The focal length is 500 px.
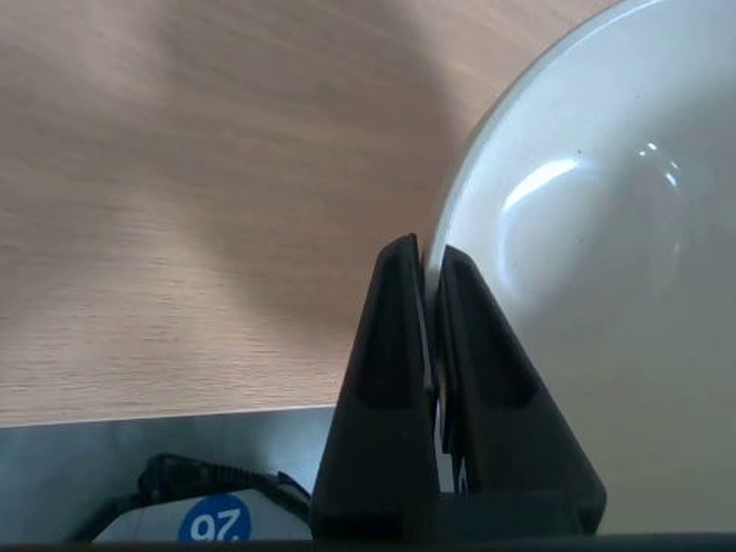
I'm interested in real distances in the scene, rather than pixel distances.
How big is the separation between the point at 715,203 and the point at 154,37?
0.17 meters

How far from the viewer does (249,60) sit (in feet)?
0.44

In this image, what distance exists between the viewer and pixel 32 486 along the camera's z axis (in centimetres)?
73.4

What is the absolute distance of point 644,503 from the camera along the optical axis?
150mm

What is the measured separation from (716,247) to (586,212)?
46 mm

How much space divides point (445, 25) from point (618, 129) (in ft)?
0.24

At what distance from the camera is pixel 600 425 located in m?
0.16

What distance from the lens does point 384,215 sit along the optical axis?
0.510 ft

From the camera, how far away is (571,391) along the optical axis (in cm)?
16.7

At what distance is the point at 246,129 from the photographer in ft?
0.42

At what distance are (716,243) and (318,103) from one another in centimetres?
13.9

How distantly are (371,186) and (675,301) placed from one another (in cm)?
11.4

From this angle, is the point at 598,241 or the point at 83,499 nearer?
the point at 598,241

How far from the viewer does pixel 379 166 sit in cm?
15.5

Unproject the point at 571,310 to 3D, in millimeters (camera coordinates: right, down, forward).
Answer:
(72, 12, 172)

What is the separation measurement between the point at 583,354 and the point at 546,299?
0.02 meters

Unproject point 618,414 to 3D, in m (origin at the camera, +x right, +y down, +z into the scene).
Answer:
(0.086, 0.048, 0.165)

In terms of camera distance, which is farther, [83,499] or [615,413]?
[83,499]

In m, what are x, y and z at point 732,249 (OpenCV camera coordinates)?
(0.122, -0.009, 0.161)

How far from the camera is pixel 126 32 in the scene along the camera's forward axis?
115mm

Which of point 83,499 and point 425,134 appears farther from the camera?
point 83,499
